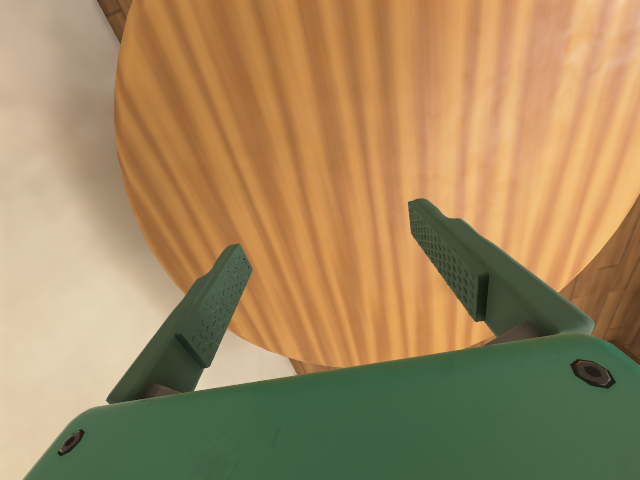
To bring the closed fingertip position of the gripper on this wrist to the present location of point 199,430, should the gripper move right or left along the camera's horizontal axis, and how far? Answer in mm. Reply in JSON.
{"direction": "left", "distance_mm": 24}

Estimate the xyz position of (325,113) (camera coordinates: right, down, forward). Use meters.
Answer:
(0.008, -0.182, 0.335)

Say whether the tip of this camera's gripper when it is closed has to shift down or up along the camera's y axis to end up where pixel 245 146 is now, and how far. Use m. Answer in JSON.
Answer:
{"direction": "up", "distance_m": 0.142}

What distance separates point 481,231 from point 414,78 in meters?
0.28

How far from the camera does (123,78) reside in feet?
1.04

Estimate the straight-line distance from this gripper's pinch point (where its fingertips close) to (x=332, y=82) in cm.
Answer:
27.3

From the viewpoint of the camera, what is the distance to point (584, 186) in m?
0.38

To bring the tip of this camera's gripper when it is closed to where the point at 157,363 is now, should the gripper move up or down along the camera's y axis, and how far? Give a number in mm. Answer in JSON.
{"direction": "down", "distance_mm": 43}

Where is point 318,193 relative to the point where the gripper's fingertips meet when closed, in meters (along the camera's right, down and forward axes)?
(-0.005, -0.077, 0.245)

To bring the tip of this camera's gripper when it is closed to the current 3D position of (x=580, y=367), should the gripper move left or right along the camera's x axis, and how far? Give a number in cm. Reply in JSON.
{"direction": "right", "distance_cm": 3.7}

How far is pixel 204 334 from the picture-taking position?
9.8cm

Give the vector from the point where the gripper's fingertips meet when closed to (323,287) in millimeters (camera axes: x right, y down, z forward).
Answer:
(5, 100, 342)

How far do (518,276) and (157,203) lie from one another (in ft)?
1.58

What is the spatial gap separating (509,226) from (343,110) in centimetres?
35.5

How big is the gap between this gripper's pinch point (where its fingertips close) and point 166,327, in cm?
9.0

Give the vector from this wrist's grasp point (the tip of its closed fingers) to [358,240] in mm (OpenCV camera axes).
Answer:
(69, 2, 287)

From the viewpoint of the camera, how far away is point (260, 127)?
34.4cm

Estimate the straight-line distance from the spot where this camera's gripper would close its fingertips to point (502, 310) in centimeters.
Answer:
9.5

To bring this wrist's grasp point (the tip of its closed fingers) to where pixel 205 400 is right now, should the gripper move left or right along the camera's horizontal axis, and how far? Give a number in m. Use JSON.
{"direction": "left", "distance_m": 0.026}

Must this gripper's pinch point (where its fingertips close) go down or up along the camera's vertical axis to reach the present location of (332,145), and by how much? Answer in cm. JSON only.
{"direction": "up", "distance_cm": 14.3}
